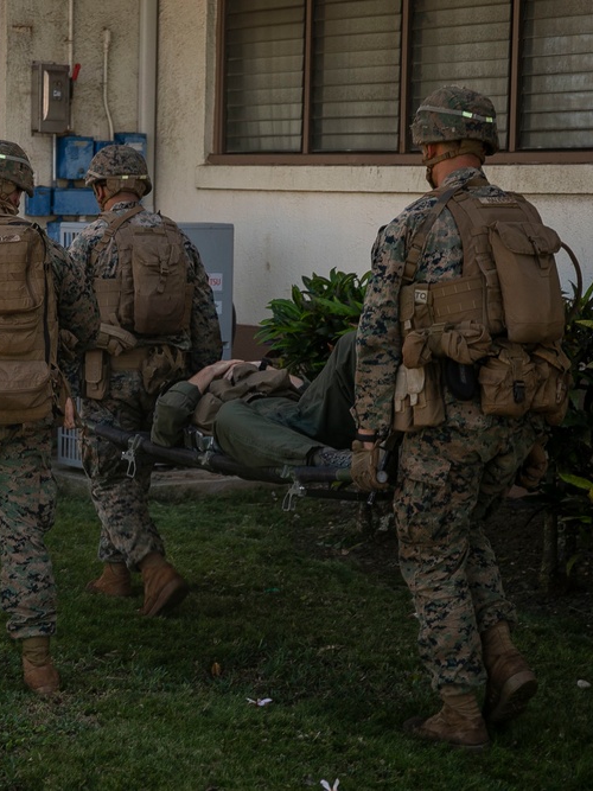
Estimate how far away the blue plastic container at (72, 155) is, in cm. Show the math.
Opposite edges: (74, 135), (74, 181)
Physical span ~ 29.9 cm
Span in the image = 181 - 135 = 46 px
Focal length ~ 1390 px
Distance = focal length * physical span / span in the image = 1390 * 29.9 / 46 = 903.5 cm
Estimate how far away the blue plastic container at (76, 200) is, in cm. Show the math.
Opposite edges: (51, 205), (98, 205)
Physical span ~ 31.3 cm
Span in the image = 98 - 51 = 47 px
Distance = focal length * physical span / span in the image = 1390 * 31.3 / 47 = 925.7 cm
